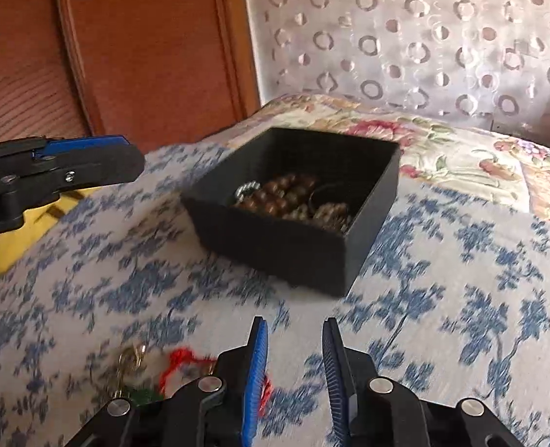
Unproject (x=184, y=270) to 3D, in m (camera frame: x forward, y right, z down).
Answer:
(0.231, -0.072, 0.036)

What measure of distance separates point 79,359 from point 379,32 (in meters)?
2.098

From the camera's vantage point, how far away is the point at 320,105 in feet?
4.282

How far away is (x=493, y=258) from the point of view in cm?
18.5

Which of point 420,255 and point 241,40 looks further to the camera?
point 241,40

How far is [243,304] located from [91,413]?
5.19 inches

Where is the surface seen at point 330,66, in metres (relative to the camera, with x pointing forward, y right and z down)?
(1.905, 0.367, -1.122)

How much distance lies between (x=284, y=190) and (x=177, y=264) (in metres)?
0.112

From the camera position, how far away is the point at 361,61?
1773mm

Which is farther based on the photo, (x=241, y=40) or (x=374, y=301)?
(x=241, y=40)

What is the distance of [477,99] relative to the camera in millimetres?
1482

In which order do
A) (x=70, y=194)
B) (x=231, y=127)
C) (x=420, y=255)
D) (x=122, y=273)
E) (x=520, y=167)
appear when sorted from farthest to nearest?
(x=231, y=127)
(x=520, y=167)
(x=70, y=194)
(x=122, y=273)
(x=420, y=255)

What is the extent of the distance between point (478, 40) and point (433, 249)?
6.224 ft

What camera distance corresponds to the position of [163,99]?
39.44 inches

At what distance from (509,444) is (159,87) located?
118.6 centimetres

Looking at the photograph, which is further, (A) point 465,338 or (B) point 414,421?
(A) point 465,338

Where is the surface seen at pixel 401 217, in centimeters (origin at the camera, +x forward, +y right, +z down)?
(23.9, 10.6, -0.7)

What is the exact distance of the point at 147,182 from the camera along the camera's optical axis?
1.226ft

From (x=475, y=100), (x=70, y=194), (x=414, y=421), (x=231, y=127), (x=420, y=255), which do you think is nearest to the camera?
(x=414, y=421)

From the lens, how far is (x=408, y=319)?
16.3cm

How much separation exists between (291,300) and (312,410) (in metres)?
0.075

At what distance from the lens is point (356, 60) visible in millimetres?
1779

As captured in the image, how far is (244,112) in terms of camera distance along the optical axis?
140.6 cm
